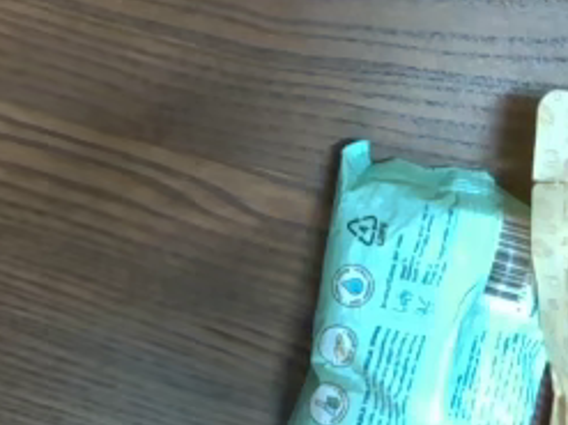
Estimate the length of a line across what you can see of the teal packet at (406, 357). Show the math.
True size ≈ 7.0 cm
Endpoints: (313, 340), (539, 383)
Size in the image = √((539 − 313)² + (383 − 340)²) = 230 px
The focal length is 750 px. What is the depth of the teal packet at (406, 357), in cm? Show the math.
Depth = focal length × true size / size in the image = 750 × 7.0 / 230 = 22.8 cm
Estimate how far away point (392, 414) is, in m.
0.226
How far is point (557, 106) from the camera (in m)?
0.214
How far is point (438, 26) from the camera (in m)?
0.243
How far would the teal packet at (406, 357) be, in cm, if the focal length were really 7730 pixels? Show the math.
Depth = focal length × true size / size in the image = 7730 × 7.0 / 230 = 235.3 cm
